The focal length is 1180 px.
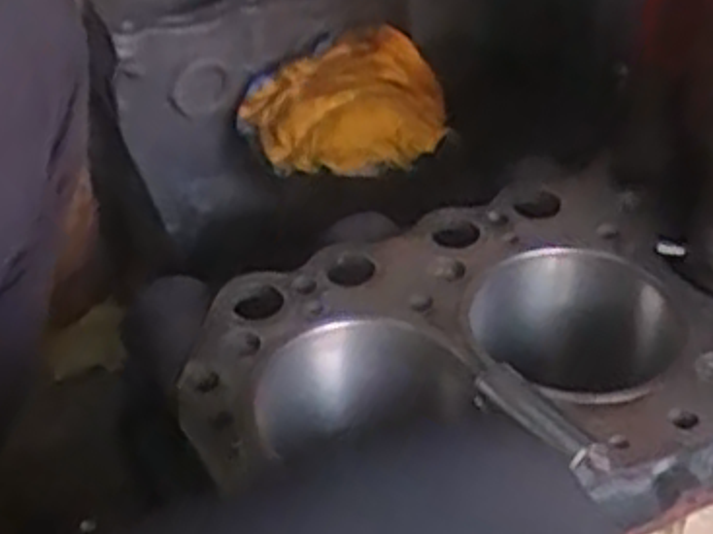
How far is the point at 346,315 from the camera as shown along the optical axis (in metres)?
0.53

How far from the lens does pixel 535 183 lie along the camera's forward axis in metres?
0.62

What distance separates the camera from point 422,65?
904mm

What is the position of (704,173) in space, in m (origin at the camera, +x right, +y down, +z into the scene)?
(0.167, -0.045, 0.575)

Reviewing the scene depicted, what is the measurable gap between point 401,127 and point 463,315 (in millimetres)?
316

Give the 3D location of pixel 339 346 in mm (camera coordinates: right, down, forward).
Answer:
(-8, 35, 521)

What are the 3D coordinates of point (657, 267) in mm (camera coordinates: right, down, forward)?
(144, 0, 573)

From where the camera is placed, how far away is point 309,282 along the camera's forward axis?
1.828 ft

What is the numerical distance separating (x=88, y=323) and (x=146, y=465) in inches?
17.99

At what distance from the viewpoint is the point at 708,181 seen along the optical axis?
57.8 cm

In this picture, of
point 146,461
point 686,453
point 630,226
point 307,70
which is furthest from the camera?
point 307,70

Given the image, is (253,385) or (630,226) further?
(630,226)

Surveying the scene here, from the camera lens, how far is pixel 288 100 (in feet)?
2.91

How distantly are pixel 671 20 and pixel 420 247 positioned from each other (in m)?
0.16

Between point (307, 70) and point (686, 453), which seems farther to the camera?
point (307, 70)

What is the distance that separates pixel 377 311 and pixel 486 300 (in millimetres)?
51

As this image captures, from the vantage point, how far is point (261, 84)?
881 mm

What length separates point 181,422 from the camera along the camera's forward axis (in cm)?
48.6

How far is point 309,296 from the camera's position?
1.801 feet

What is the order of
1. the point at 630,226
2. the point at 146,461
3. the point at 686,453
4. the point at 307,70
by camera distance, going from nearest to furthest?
the point at 686,453, the point at 146,461, the point at 630,226, the point at 307,70

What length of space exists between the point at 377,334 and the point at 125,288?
0.56 m

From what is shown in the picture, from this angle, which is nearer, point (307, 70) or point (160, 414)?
point (160, 414)

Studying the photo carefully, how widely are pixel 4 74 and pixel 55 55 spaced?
1.40 inches
